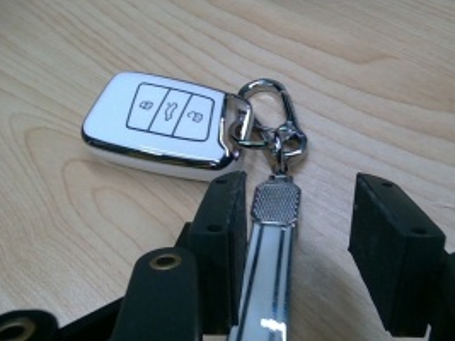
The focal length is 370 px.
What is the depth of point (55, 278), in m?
0.130
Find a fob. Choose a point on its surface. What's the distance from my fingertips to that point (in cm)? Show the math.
Where the fingertips would meet: at (299, 212), depth: about 11.2 cm
Fob: at (161, 120), depth: about 13.7 cm
Ahead = object depth - fingertip depth = 13.7 - 11.2 = 2.5 cm
Right of the fingertips: about -4.9 cm
Down from the fingertips: about -3.3 cm
Distance = sqrt(ahead^2 + right^2 + down^2) = sqrt(2.5^2 + (-4.9)^2 + (-3.3)^2) = 6.4 cm
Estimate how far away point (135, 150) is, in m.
0.135
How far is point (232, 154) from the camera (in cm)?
13.1
